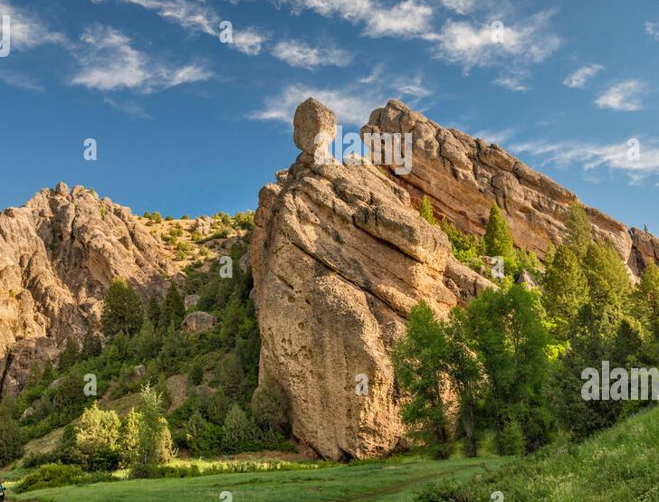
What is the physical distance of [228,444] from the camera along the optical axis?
55.6 metres

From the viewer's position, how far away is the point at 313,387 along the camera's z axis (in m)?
55.2

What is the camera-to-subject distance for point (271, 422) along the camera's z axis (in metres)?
58.2

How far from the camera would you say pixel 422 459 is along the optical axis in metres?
46.0

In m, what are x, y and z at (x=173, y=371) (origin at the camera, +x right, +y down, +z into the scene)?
(-19.41, 14.80, 76.40)

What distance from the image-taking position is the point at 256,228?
72.0 m

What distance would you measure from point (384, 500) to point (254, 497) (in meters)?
7.30

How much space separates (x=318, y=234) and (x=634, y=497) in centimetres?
5232

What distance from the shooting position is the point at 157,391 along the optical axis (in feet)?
210

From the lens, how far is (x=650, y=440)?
42.7 ft

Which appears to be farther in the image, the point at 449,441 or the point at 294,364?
the point at 294,364

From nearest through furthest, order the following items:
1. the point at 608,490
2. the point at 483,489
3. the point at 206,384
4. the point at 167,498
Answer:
the point at 608,490 < the point at 483,489 < the point at 167,498 < the point at 206,384

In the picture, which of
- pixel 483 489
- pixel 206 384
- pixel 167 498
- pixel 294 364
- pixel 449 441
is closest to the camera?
pixel 483 489

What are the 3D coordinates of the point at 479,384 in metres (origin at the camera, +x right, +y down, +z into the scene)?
(11.41, 9.95, 44.50)

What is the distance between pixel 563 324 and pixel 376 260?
20816 mm

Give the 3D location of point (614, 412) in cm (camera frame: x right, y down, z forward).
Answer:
(1089, 607, 2227)

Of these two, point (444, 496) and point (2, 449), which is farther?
point (2, 449)

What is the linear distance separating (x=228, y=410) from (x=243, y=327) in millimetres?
14788

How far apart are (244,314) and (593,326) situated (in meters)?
53.4

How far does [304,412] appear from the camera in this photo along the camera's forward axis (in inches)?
2196

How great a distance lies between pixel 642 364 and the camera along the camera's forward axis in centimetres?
2846

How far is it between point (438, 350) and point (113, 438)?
3287 centimetres

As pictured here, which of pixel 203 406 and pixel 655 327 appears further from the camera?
pixel 203 406
